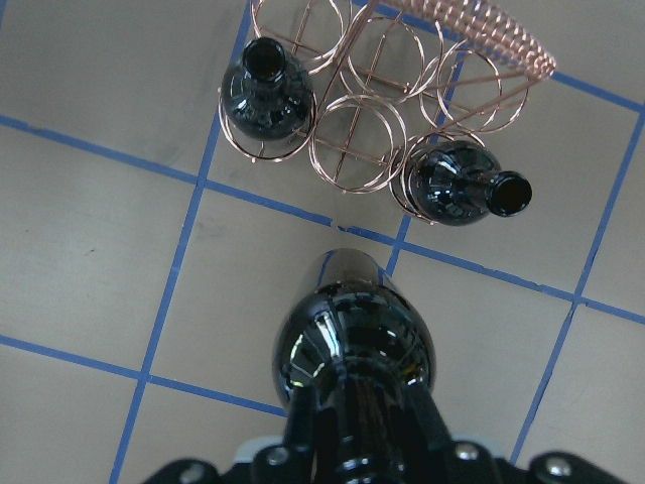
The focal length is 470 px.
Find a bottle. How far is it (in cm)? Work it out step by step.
Location: (260, 106)
Opposite edges: (236, 126), (297, 61)
Span in pixels = √((297 - 236)² + (126 - 61)²) = 89 px
Physical span ≈ 6.9 cm
Distance = focal length × physical span / span in pixels = 470 × 6.9 / 89 = 36.4 cm
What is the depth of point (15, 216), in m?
0.510
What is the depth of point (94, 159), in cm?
50.8
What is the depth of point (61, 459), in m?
0.556
